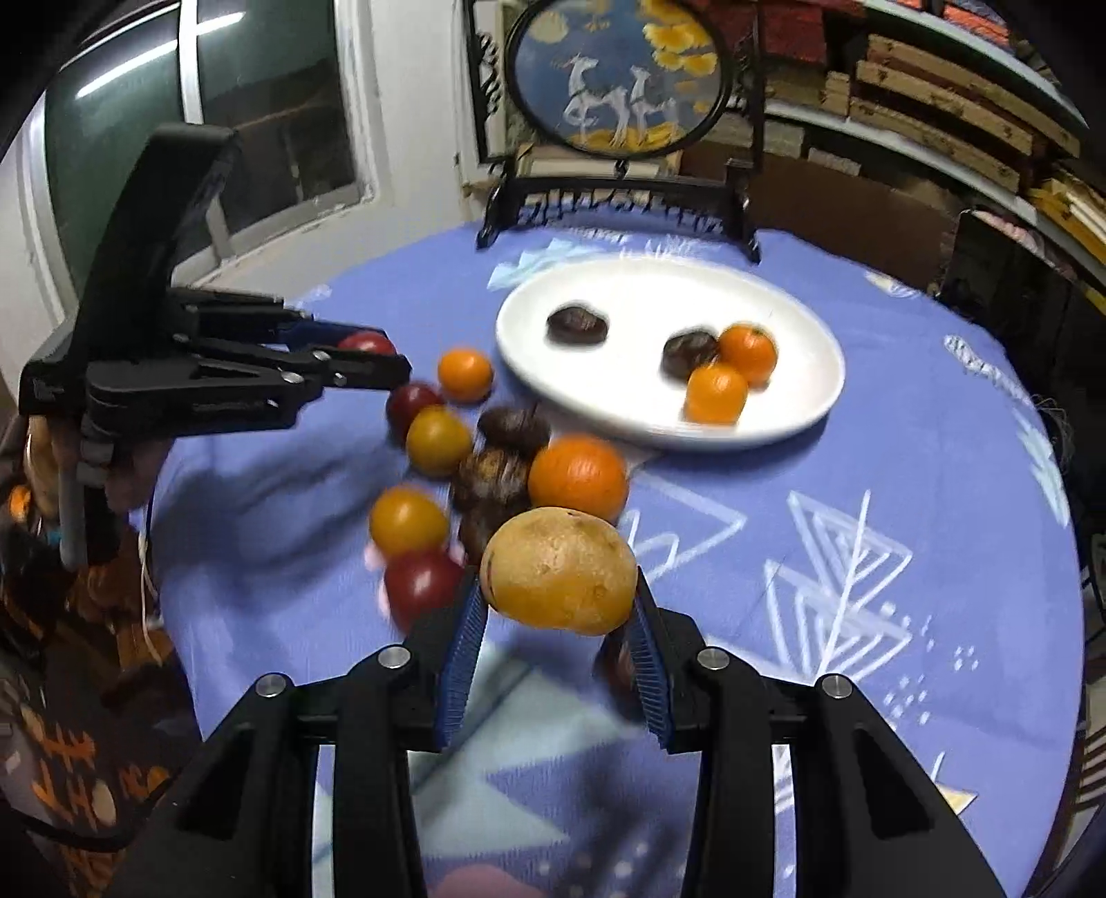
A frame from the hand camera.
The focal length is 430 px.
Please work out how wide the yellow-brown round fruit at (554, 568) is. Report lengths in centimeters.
3.8
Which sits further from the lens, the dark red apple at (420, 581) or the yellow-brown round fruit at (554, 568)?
dark red apple
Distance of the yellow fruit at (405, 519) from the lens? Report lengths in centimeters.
17.3
